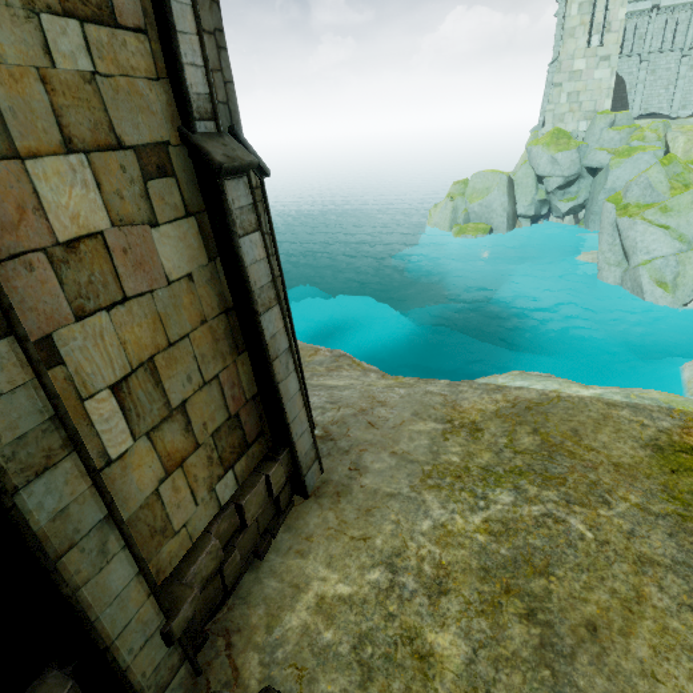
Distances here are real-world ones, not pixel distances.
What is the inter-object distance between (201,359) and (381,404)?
6171mm

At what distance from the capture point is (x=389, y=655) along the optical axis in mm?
5661

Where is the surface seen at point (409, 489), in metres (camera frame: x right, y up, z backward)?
(1.18, -2.66, -7.98)

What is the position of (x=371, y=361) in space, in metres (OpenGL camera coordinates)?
(1.34, -0.82, -23.18)

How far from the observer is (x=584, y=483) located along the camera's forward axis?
7.86 m

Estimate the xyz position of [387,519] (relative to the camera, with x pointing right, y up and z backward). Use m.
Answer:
(0.71, -2.99, -7.45)

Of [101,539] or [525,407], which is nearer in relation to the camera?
[101,539]

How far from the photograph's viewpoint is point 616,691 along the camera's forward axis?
16.9 feet

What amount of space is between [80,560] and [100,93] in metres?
4.67

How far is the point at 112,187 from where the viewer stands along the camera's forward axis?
4593 mm

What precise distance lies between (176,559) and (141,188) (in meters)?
4.67

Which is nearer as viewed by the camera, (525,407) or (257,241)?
(257,241)

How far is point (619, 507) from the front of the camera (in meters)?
7.32

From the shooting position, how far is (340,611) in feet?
20.1

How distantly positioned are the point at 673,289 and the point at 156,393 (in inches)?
1105

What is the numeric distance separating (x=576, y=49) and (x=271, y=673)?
165ft

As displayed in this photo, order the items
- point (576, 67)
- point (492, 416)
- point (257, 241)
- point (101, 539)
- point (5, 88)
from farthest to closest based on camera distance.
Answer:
point (576, 67) > point (492, 416) > point (257, 241) > point (101, 539) > point (5, 88)

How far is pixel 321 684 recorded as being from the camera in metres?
5.35

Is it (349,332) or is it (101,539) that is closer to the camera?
(101,539)

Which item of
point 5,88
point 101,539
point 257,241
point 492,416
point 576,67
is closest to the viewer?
point 5,88

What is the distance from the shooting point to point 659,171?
24865mm

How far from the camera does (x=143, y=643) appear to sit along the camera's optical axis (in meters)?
4.71

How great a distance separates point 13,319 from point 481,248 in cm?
4242
